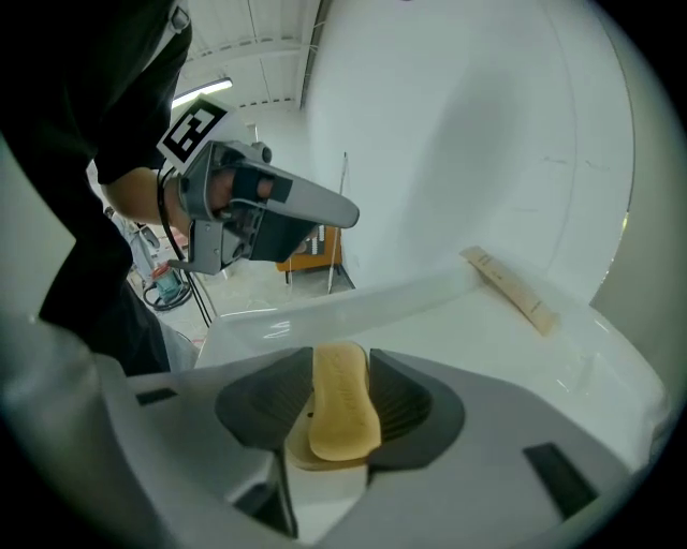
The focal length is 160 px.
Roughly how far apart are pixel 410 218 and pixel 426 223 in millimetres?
82

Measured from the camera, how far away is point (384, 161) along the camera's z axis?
22.78 inches

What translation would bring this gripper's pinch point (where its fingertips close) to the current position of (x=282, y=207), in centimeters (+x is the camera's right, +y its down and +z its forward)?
(-3.8, -10.2, 0.4)

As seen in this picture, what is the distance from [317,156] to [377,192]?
6.018ft

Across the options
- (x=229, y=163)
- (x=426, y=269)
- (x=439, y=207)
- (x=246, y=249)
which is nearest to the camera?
(x=229, y=163)

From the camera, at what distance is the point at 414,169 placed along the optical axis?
0.44 m

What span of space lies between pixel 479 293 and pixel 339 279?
57.34 inches

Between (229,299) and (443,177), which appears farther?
(229,299)

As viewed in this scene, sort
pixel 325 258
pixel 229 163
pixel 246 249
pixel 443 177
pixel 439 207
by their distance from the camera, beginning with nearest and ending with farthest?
pixel 229 163 → pixel 246 249 → pixel 443 177 → pixel 439 207 → pixel 325 258

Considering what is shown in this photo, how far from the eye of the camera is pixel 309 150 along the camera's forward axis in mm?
2571

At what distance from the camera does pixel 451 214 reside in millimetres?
358

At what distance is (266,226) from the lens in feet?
0.49

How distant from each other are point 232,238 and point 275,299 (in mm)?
1602

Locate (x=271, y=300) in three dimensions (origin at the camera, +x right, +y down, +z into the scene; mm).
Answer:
(-741, 275, 1569)

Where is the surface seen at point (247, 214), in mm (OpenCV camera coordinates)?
(-92, -57, 138)

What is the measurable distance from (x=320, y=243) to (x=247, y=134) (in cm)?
346.4

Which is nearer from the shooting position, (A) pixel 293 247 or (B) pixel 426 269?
(A) pixel 293 247

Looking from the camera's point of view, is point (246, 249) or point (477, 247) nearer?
point (246, 249)

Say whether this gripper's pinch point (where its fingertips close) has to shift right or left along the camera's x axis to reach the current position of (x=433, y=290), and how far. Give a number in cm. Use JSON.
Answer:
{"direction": "right", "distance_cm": 15.2}

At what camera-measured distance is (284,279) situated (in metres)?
1.80

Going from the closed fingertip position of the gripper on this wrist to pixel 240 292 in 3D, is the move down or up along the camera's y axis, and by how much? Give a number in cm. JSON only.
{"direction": "down", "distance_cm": 16.1}

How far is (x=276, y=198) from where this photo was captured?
108 millimetres

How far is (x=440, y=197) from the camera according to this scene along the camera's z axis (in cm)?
37.7

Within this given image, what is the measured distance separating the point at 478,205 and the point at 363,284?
3.033 feet

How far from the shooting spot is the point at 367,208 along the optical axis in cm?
84.4

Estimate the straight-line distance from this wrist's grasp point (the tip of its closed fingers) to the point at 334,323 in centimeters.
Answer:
9.8

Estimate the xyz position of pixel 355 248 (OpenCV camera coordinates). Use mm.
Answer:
(92, -189, 1172)
